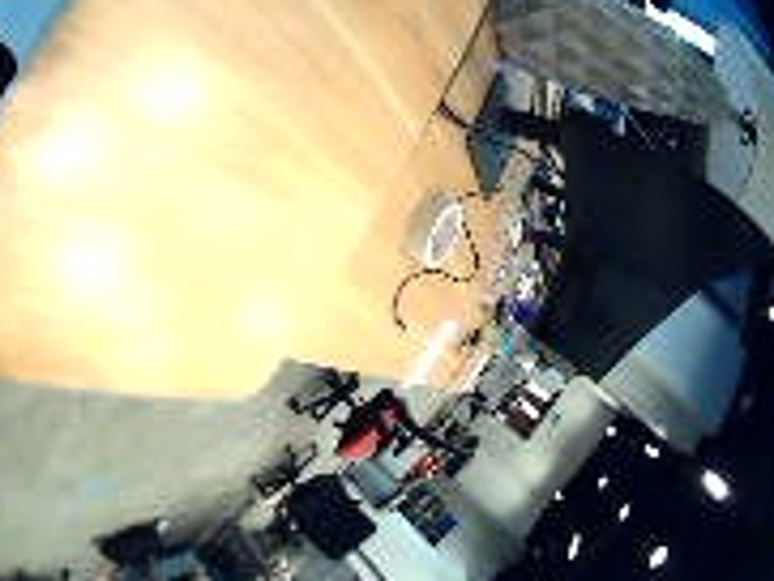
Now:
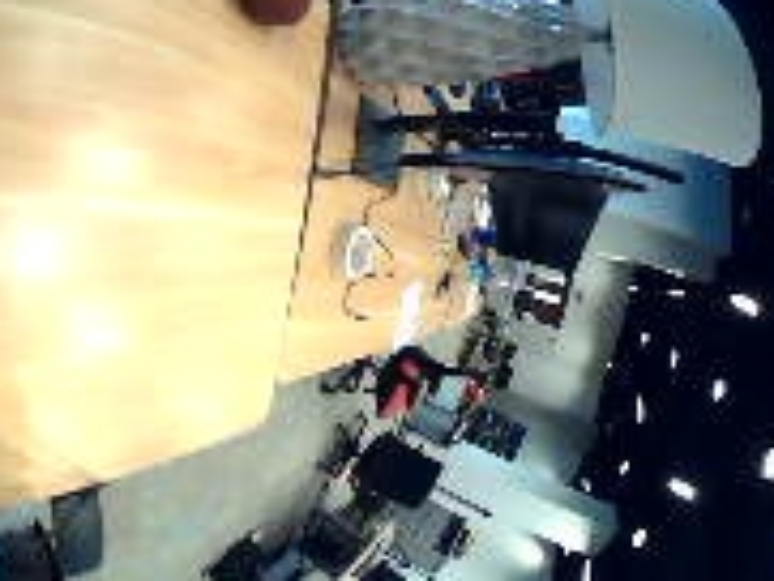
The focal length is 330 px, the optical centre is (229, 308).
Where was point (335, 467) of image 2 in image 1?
[268, 488]
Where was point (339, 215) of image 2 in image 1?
[440, 181]
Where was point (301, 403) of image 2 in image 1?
[266, 411]
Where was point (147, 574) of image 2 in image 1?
[36, 519]
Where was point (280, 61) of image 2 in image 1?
out of view
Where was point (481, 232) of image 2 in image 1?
[520, 305]
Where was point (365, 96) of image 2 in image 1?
[503, 74]
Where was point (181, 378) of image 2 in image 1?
[172, 237]
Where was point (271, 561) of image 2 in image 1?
[166, 555]
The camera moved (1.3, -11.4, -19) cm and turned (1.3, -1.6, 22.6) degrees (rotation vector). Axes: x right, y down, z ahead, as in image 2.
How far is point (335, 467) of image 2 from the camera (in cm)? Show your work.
In image 1: (268, 488)
Lens distortion: too large to triangulate
Estimated depth ~ 298.8 cm
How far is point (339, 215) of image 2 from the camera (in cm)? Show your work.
In image 1: (440, 181)
Lens distortion: too large to triangulate
Estimated depth ~ 61.7 cm
